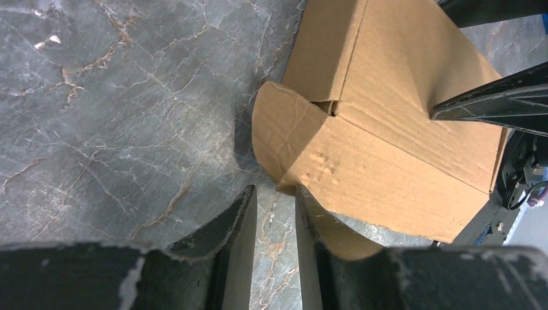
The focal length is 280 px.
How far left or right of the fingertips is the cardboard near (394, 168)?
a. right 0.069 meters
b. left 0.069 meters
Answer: a
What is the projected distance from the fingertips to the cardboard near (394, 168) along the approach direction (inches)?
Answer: 0.6 inches.
